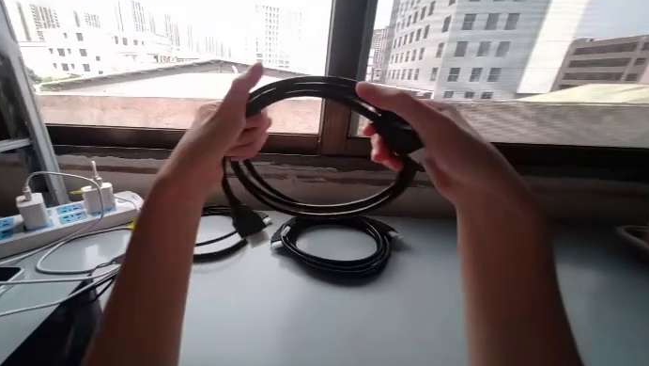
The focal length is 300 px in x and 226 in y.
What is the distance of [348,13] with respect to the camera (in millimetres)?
425

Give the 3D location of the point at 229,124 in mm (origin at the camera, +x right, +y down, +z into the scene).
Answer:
(-64, -52, 186)

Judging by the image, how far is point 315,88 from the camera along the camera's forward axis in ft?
0.619

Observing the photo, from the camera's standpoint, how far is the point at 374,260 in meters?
0.424

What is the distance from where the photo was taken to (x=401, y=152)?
19.6 cm

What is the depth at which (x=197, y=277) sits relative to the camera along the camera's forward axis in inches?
16.78

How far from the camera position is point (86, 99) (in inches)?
74.29

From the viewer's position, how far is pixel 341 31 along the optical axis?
43.8 centimetres

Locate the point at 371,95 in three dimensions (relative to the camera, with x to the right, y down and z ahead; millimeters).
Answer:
(26, -67, 167)

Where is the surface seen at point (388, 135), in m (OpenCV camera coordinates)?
(0.039, -0.040, 0.190)

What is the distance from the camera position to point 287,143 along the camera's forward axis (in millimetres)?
546

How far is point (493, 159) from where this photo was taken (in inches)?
6.96
